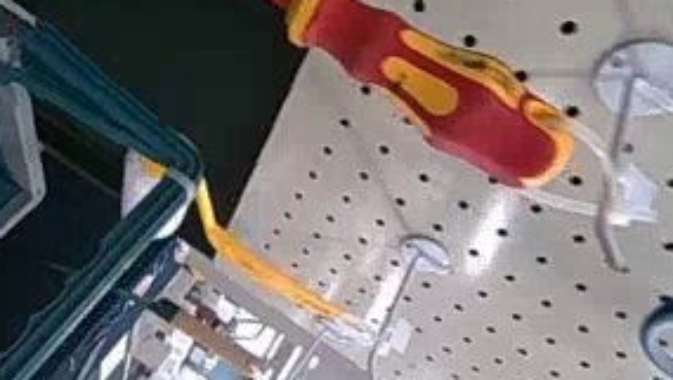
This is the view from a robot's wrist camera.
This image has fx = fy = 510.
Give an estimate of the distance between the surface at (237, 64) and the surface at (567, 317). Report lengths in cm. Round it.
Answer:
roughly 27 cm
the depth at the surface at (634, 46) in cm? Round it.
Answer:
roughly 22 cm
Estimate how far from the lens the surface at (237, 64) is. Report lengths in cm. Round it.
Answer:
roughly 35 cm
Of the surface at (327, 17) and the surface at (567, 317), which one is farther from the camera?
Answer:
the surface at (567, 317)
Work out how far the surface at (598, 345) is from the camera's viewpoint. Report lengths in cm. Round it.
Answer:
roughly 35 cm
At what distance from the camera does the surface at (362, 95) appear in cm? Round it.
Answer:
roughly 30 cm
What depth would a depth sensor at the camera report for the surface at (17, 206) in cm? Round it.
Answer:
roughly 32 cm
